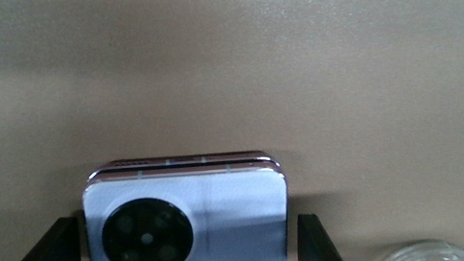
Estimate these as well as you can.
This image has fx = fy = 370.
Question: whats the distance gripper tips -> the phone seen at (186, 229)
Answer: 3.1 centimetres

